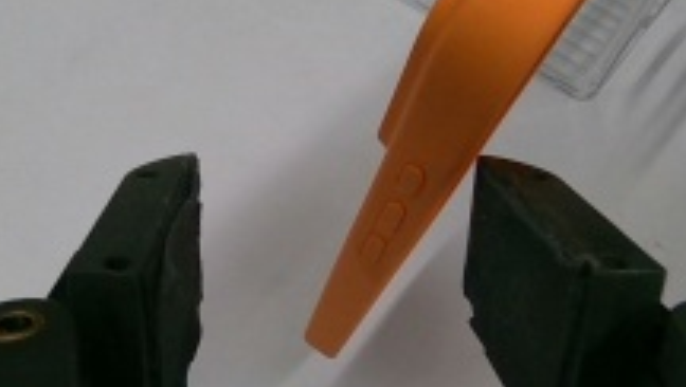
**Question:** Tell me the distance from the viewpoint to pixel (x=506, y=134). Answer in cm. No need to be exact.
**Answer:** 30

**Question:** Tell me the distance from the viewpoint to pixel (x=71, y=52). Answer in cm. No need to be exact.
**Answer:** 31

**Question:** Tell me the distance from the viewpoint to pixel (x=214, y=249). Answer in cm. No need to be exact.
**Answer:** 26

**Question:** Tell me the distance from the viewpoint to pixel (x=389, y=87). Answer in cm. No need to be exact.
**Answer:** 31

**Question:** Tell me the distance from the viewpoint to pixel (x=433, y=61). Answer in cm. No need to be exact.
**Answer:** 9

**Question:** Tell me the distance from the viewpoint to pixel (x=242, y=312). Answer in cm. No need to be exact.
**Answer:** 25

